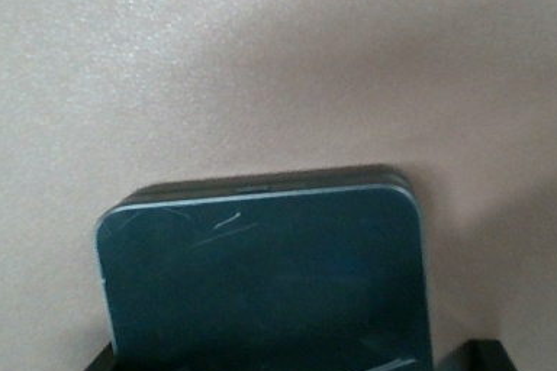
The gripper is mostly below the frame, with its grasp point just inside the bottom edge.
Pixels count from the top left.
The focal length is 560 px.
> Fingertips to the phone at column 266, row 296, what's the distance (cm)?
4.9 centimetres
